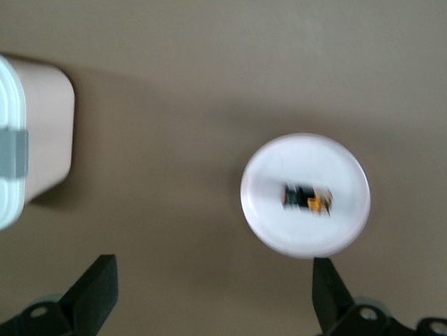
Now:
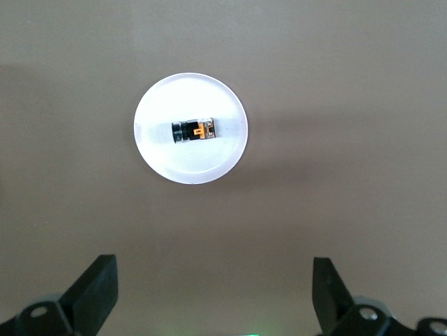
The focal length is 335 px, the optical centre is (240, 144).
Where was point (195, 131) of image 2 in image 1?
[309, 201]
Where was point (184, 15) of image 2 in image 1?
[332, 74]
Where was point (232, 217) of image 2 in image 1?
hidden
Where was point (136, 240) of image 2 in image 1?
[207, 285]
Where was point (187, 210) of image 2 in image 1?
[269, 273]
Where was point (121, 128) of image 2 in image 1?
[228, 170]
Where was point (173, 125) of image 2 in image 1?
[288, 187]
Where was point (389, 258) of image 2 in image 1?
out of view
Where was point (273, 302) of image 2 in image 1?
out of view
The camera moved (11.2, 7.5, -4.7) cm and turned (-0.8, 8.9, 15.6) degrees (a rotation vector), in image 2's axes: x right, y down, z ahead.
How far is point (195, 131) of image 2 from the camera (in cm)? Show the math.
Same point in image 1: (309, 201)
Lens distortion: small
Corrected for the turn = (309, 201) rotated by (0.8, -8.9, -15.6) degrees = (268, 182)
Shift in x = 268 − 195 = 73 px
Pixels from centre = 268 − 240 = 28 px
Depth = (focal length × move right − pixels from centre × move ahead) / shift = (335 × 11.2 − 28 × (-4.7)) / 73 = (3752 − (-131.6)) / 73 = 3883.6 / 73 = 53.2 cm
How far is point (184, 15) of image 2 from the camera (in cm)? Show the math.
Same point in image 1: (332, 74)
Lens distortion: small
Corrected for the turn = (332, 74) rotated by (0.8, -8.9, -15.6) degrees = (257, 56)
Shift in x = 257 − 184 = 73 px
Pixels from centre = 257 − 240 = 17 px
Depth = (focal length × move right − pixels from centre × move ahead) / shift = (335 × 11.2 − 17 × (-4.7)) / 73 = (3752 − (-79.9)) / 73 = 3831.9 / 73 = 52.5 cm
